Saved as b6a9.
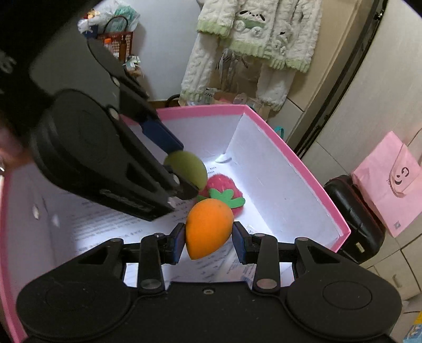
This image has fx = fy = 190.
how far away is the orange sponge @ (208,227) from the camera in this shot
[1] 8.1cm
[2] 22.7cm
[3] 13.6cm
3
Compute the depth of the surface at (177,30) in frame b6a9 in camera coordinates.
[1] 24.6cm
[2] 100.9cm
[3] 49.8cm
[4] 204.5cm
2
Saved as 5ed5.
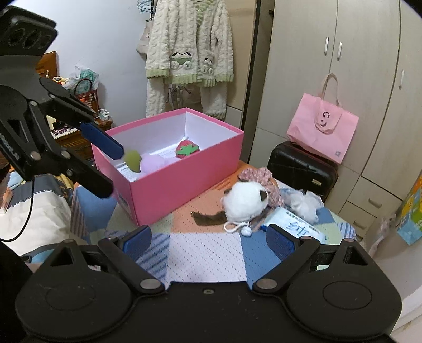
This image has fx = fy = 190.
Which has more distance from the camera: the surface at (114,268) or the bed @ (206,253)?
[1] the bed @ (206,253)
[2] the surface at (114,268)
1
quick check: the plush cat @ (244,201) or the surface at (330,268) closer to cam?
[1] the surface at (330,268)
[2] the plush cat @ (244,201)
1
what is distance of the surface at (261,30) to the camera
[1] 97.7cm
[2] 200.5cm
1
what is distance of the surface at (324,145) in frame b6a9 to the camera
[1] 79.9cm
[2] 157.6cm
1
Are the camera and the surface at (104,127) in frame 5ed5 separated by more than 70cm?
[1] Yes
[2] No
1
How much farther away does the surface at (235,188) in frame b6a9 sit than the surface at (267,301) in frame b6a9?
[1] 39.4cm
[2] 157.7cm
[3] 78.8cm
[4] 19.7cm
4
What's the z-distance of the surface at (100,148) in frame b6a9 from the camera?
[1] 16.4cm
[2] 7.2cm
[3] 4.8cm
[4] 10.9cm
2
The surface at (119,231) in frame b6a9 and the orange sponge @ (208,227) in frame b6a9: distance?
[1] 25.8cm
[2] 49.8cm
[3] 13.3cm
3
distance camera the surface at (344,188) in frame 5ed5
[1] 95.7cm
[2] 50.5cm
1
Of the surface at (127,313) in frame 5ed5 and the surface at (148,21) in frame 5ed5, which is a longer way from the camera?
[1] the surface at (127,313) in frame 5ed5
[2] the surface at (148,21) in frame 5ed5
2
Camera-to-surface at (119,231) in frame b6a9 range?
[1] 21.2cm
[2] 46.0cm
1
